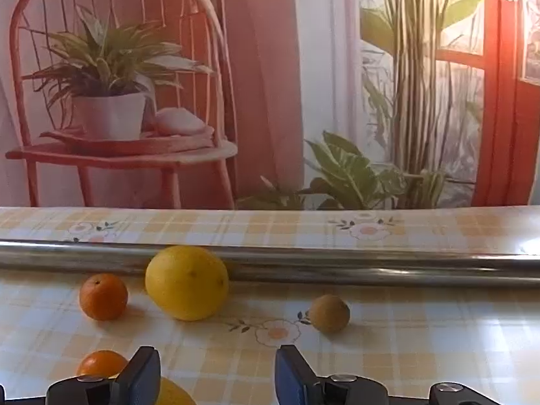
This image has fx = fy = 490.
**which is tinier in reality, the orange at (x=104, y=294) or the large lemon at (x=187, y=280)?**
The orange.

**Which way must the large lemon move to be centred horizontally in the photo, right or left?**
Right.

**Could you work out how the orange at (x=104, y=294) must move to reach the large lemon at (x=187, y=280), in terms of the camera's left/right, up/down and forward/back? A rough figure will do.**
Right: 6 cm, up: 1 cm and back: 2 cm.

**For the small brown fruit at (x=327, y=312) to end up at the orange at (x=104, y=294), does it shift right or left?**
Left.

